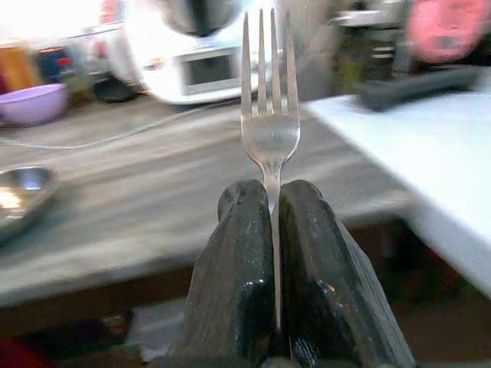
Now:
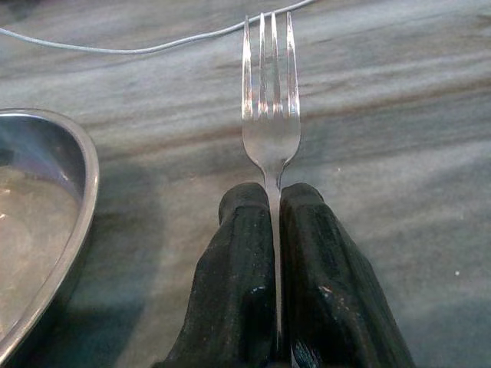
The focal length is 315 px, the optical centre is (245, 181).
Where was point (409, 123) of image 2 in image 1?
[183, 160]
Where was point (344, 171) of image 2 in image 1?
[154, 176]
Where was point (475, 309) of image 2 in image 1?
[174, 197]
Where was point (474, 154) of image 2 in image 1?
[197, 166]
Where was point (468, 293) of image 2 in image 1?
[175, 195]
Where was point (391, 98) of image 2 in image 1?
[181, 154]
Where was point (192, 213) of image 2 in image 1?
[100, 194]
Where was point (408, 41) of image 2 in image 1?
[200, 134]
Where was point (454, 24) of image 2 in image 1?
[220, 127]
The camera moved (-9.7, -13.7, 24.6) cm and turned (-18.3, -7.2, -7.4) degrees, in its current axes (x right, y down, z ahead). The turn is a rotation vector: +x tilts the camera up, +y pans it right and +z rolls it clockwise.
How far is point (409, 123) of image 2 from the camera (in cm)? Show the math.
Same point in image 1: (183, 160)
Lens distortion: small
Without the rotation = (183, 160) rotated by (18.3, 7.2, 7.4) degrees = (230, 48)
Disparity in x = 230 − 409 = -179 px
Pixels from centre = 230 − 245 = -15 px
Depth = (focal length × move right − pixels from centre × move ahead) / disparity = (315 × (-9.7) − (-15) × 24.6) / (-179) = (-3055.5 − (-369)) / (-179) = -2686.5 / (-179) = 15.0 cm
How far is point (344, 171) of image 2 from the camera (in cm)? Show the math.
Same point in image 1: (154, 176)
Lens distortion: small
Without the rotation = (154, 176) rotated by (18.3, 7.2, 7.4) degrees = (200, 63)
Disparity in x = 200 − 344 = -144 px
Pixels from centre = 200 − 245 = -45 px
Depth = (focal length × move right − pixels from centre × move ahead) / disparity = (315 × (-9.7) − (-45) × 24.6) / (-144) = (-3055.5 − (-1107)) / (-144) = -1948.5 / (-144) = 13.5 cm
